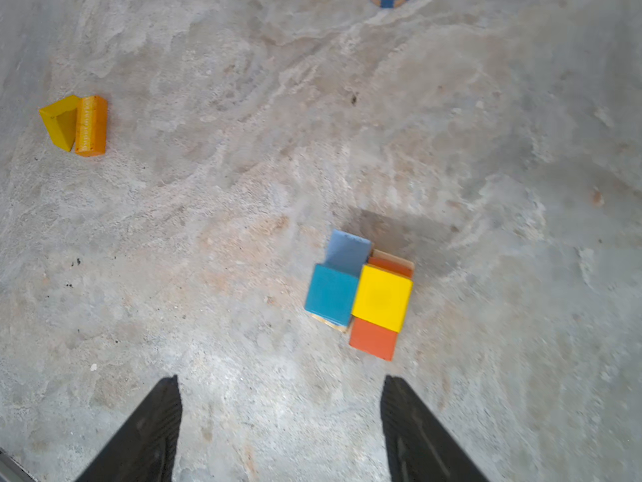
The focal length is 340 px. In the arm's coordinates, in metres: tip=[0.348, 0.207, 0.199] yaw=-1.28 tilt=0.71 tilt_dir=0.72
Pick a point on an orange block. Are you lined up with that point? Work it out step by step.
Orange block: at (373, 339)
Going straight down, the gripper lands at: (342, 325)
Gap right in the picture ≈ 0.016 m
Gap up in the picture ≈ -0.011 m
Picture right, in the arm's axes = (cos(yaw), sin(yaw)) = (cos(-1.28), sin(-1.28)) = (0.287, -0.958)
Picture up, in the arm's axes = (-sin(yaw), cos(yaw)) = (0.958, 0.287)
Move = gap right × picture right + gap up × picture up = 0.016 × (0.287, -0.958) + (-0.011) × (0.958, 0.287) = (-0.006, -0.018) m
Target = tip + move = (0.348, 0.207) + (-0.006, -0.018) = (0.342, 0.189) m
Distance to move = √((-0.006)² + (-0.018)²) = 0.019 m
Lined up (within 0.02 m)? 0.019 < 0.02, so yes
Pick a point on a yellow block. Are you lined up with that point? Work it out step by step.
Yellow block: at (57, 114)
Going straight down, the gripper lands at: (342, 325)
Gap right in the picture ≈ -0.302 m
Gap up in the picture ≈ 0.187 m
Picture right, in the arm's axes = (cos(yaw), sin(yaw)) = (cos(-1.28), sin(-1.28)) = (0.287, -0.958)
Picture up, in the arm's axes = (-sin(yaw), cos(yaw)) = (0.958, 0.287)
Move = gap right × picture right + gap up × picture up = -0.302 × (0.287, -0.958) + 0.187 × (0.958, 0.287) = (0.092, 0.343) m
Target = tip + move = (0.348, 0.207) + (0.092, 0.343) = (0.440, 0.550) m
Distance to move = √(0.092² + 0.343²) = 0.355 m
Lined up (within 0.02 m)? 0.355 ≥ 0.02, so no
